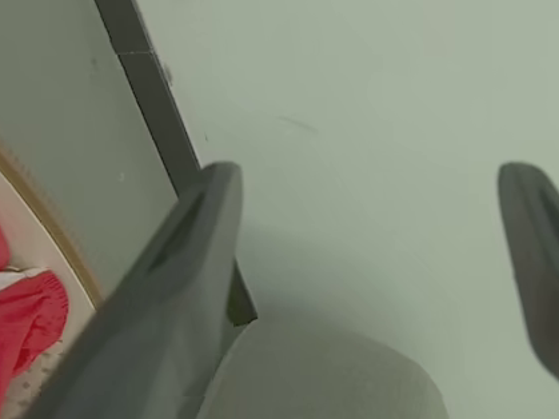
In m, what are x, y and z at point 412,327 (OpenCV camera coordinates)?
(0.169, 0.148, 0.840)

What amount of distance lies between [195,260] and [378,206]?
63.9 cm

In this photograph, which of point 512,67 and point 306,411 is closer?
point 512,67

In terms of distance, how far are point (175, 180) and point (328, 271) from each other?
0.213m

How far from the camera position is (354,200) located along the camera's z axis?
0.728 meters

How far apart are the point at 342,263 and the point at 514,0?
0.398 meters

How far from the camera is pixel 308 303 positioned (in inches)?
34.31

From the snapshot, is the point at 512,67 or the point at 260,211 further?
the point at 260,211

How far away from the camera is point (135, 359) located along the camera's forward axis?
79 millimetres

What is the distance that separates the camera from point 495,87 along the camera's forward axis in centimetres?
56.9

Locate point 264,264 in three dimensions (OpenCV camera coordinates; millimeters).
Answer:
(-16, 68, 853)

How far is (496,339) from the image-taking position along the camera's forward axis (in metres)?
0.805

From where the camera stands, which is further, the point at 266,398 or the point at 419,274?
the point at 419,274

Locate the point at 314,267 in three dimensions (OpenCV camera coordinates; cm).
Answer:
(4.4, 7.0, 82.7)

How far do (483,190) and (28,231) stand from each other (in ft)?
1.395

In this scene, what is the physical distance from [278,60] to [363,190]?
17.5 cm

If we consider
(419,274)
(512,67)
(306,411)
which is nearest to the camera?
(512,67)

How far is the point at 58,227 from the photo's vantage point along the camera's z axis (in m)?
0.434

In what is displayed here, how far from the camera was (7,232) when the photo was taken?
432 mm

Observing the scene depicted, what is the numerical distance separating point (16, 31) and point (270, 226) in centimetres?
35.6

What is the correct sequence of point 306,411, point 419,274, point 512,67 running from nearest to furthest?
point 512,67
point 306,411
point 419,274

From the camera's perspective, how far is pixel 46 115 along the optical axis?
615 millimetres

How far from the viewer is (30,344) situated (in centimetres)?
44.3
